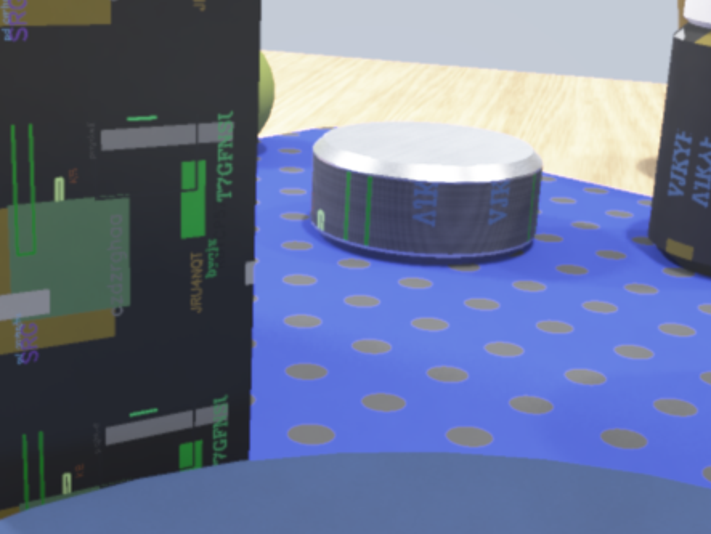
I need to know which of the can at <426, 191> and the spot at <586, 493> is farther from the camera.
the can at <426, 191>
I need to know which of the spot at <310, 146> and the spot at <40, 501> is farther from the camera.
the spot at <310, 146>
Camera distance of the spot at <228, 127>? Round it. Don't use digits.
twenty-three centimetres
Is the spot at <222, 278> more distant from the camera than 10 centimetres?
yes
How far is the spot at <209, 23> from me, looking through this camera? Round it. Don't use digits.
twenty-two centimetres
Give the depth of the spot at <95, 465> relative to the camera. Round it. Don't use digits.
twenty-three centimetres
